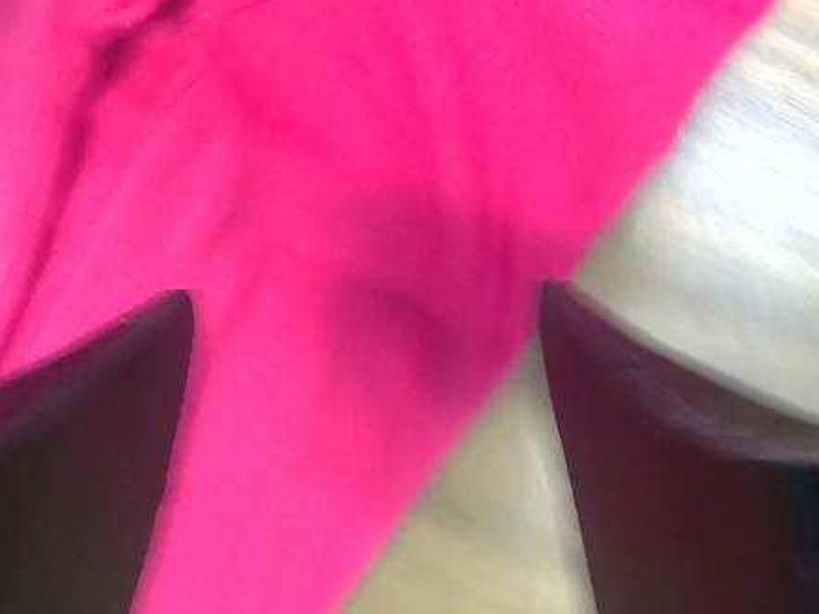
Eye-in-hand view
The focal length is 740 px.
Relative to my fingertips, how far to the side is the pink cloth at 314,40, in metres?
left 0.013

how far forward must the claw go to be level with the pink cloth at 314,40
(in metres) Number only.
0.067

